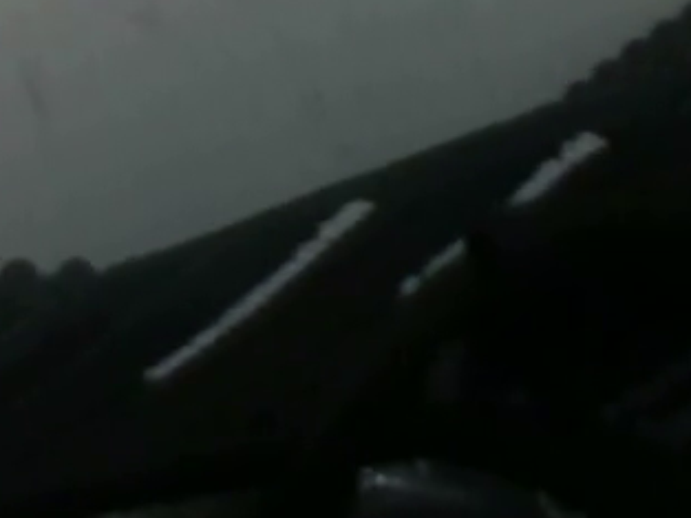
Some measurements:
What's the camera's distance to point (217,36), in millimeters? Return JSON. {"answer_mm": 170}
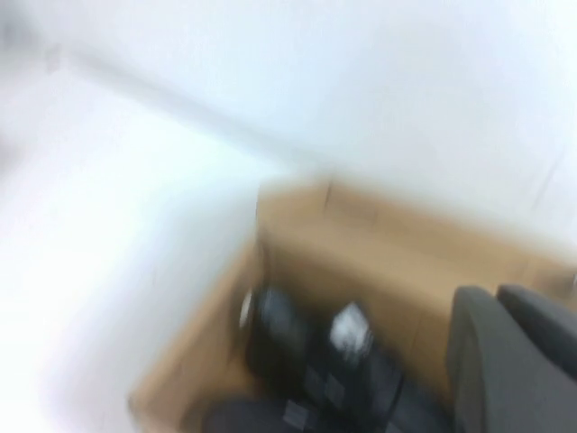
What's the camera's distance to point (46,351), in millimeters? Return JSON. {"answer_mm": 640}
